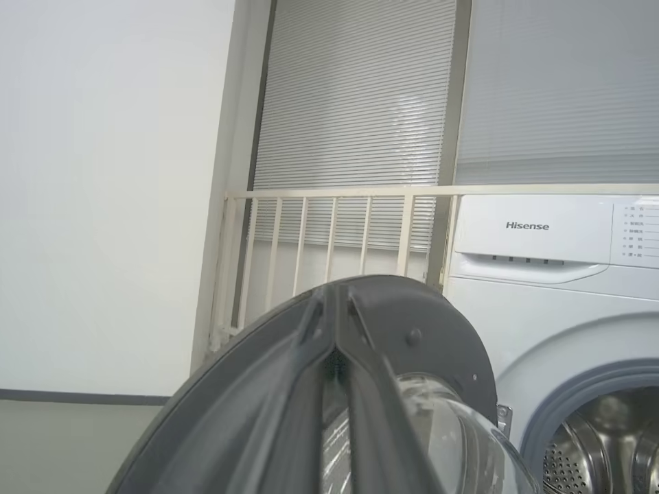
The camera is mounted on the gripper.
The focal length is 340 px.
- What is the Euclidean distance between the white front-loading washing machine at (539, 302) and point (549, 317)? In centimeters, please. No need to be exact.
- about 2 cm
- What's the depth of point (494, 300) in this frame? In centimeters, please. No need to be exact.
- about 50 cm
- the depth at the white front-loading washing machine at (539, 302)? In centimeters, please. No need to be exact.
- about 47 cm
